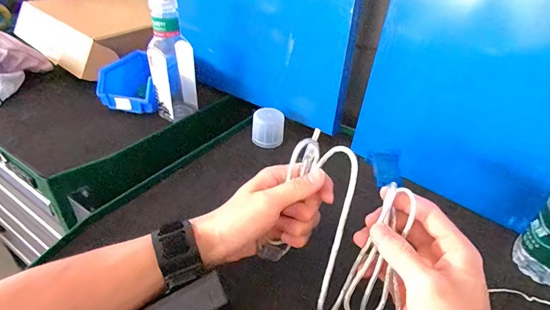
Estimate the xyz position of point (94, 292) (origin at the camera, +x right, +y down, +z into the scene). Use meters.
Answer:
(-0.145, 0.110, 0.266)

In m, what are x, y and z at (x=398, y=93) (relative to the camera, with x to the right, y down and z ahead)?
(0.183, -0.091, 0.491)

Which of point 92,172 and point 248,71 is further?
point 248,71

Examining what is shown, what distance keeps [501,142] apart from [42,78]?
83.3cm

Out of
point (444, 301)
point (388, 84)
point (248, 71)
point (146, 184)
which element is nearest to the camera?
point (444, 301)

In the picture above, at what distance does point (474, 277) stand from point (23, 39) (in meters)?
1.059

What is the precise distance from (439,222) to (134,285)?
0.851ft

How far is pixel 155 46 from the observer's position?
518 mm

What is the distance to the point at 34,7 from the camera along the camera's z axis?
823 mm

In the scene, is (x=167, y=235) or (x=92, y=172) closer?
(x=167, y=235)

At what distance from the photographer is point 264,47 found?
57.7 cm

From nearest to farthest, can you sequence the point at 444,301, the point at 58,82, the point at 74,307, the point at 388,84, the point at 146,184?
the point at 444,301 → the point at 74,307 → the point at 146,184 → the point at 388,84 → the point at 58,82

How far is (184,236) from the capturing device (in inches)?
11.56

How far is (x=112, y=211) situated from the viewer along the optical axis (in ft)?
1.326

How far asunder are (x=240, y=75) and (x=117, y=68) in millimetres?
228

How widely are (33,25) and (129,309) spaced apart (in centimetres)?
87.6

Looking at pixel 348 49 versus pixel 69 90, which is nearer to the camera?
pixel 348 49

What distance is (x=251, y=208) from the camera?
0.943 ft

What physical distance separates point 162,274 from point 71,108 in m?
0.675

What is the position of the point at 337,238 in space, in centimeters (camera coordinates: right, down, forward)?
(5.3, 7.1, 28.0)

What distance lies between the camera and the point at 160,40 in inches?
20.33

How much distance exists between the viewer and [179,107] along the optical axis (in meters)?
0.589

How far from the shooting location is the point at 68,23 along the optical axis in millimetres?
924
